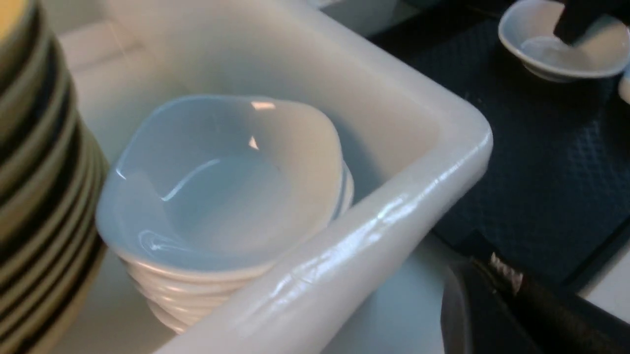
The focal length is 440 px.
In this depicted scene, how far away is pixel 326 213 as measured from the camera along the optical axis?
0.220m

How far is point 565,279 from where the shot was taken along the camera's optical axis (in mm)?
334

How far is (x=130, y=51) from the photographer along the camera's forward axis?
1.637 ft

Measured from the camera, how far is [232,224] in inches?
9.23

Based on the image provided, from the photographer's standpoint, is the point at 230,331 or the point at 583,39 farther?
the point at 583,39

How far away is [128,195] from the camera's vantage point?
0.230 m

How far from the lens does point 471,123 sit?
22.0 centimetres

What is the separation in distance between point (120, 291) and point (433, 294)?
23.2 cm

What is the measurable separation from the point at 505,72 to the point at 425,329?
1.048 feet

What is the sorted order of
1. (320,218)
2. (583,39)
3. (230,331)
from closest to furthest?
(230,331)
(320,218)
(583,39)

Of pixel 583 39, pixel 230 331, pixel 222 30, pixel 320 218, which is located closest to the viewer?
pixel 230 331

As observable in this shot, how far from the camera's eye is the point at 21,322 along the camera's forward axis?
0.198m

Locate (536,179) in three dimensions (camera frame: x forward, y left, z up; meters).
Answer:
(0.399, -0.197, 0.003)

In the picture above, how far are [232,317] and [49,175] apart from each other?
10.7cm

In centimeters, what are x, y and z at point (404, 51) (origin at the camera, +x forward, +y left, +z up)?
(51.5, -10.2, 15.2)

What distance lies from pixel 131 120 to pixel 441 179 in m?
0.334

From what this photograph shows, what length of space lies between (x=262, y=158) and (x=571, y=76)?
0.356 metres

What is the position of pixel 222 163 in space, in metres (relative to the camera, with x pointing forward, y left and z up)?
(0.265, 0.056, 0.011)

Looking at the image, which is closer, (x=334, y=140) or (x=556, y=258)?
(x=334, y=140)

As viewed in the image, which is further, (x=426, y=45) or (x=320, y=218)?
(x=426, y=45)

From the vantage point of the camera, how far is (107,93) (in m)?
0.455

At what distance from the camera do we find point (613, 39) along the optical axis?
0.472m

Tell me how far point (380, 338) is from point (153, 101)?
314mm
